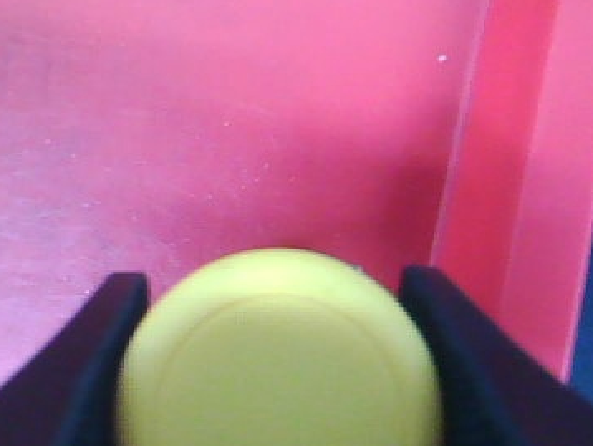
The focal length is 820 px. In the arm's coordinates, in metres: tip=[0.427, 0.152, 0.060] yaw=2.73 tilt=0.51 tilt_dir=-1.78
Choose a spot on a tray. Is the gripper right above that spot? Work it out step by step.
Tray: at (95, 15)
Spot straight below the gripper: (272, 330)
Error right in the picture: about -0.052 m
Error up in the picture: about 0.068 m
Picture right, in the arm's axes = (cos(yaw), sin(yaw)) = (cos(2.73), sin(2.73)) = (-0.916, 0.400)
Picture up, in the arm's axes = (-sin(yaw), cos(yaw)) = (-0.400, -0.916)
Move = error right * picture right + error up * picture up = -0.052 * (-0.916, 0.400) + 0.068 * (-0.400, -0.916) = (0.020, -0.083) m
New position = tip + move = (0.427, 0.152) + (0.020, -0.083) = (0.447, 0.069) m
Length of the move = sqrt(0.020^2 + (-0.083)^2) = 0.085 m
Lined up (within 0.02 m)? 0.085 >= 0.02, so no
